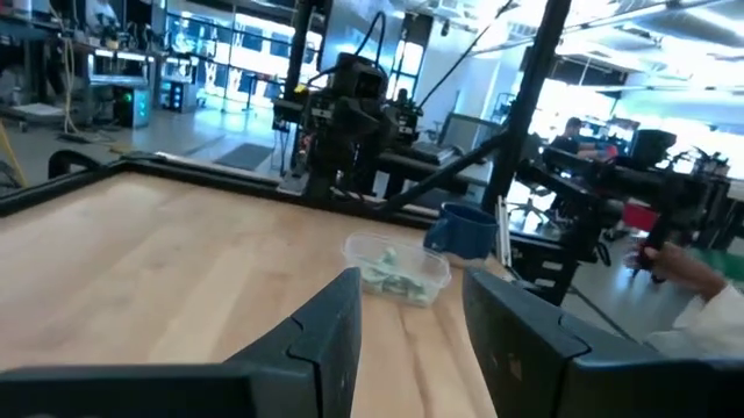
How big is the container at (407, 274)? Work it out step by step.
True size: about 13.6 cm
Opposite edges: (344, 255), (447, 283)
Apparent size = sqrt((447 - 344)^2 + (283 - 255)^2) = 107 px
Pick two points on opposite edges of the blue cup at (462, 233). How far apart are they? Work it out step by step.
True size: about 10.0 cm
Opposite edges: (438, 221), (491, 248)
Apparent size = sqrt((491 - 438)^2 + (248 - 221)^2) = 59 px
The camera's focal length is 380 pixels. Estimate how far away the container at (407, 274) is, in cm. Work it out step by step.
Depth = focal length * true size / apparent size = 380 * 13.6 / 107 = 48.3 cm
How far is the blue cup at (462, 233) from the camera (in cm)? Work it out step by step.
Depth = focal length * true size / apparent size = 380 * 10.0 / 59 = 64.4 cm
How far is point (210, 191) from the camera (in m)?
0.710
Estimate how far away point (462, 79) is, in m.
4.387
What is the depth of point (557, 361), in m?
0.060
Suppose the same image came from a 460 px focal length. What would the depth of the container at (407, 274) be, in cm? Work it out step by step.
Depth = focal length * true size / apparent size = 460 * 13.6 / 107 = 58.5 cm
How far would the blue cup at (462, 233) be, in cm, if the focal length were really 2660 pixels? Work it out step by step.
Depth = focal length * true size / apparent size = 2660 * 10.0 / 59 = 450.8 cm
